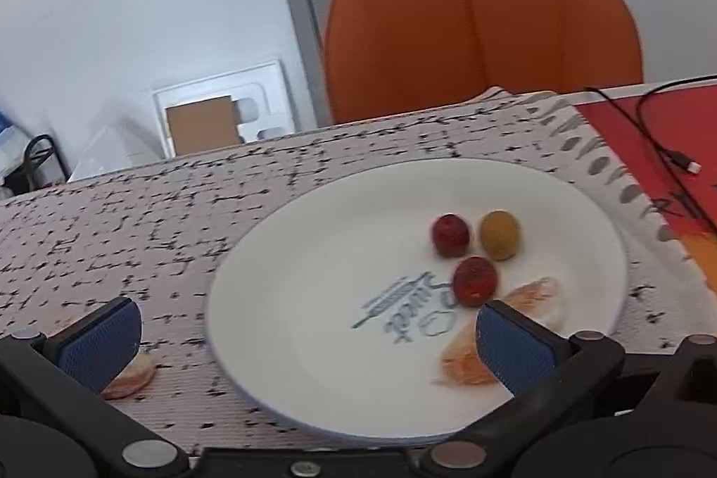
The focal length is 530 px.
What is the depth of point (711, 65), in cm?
79.5
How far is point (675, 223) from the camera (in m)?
0.271
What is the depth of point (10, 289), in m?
0.378
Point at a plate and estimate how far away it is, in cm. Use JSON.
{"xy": [331, 314], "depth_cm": 27.5}
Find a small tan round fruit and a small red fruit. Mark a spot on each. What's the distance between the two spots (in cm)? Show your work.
Small tan round fruit: at (499, 231), depth ≈ 26.9 cm
Small red fruit: at (449, 231), depth ≈ 28.7 cm
Offset across the image ≈ 2.4 cm
Depth offset = 28.7 - 26.9 = 1.8 cm
Distance = sqrt(offset across the image^2 + depth offset^2) = sqrt(2.4^2 + 1.8^2) = 3.0 cm
